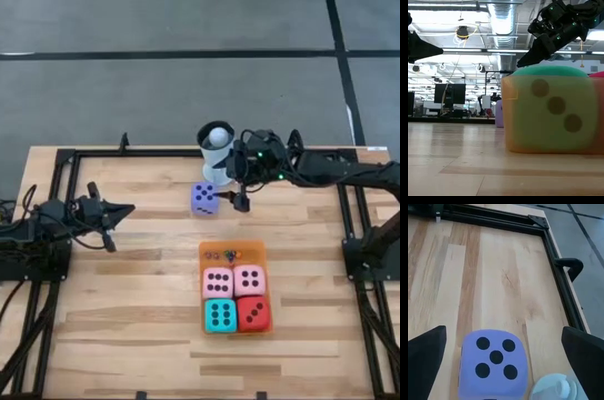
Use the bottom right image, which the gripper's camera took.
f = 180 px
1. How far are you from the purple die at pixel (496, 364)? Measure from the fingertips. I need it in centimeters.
11.2
